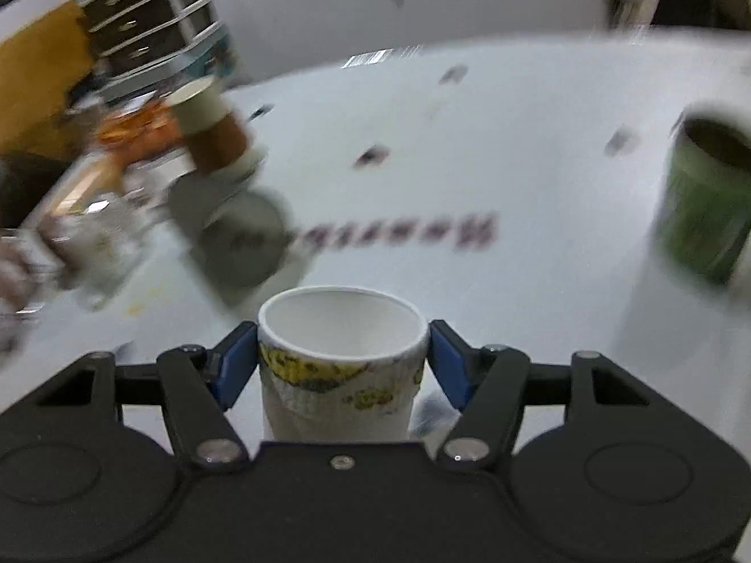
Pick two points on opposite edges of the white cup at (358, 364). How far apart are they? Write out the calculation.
Actual size ~ 5.1 cm
Edges: (260, 364), (424, 364)
Size in pixels = 424 - 260 = 164 px
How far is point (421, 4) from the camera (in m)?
1.033
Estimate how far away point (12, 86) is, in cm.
98.0
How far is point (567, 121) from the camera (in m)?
0.348
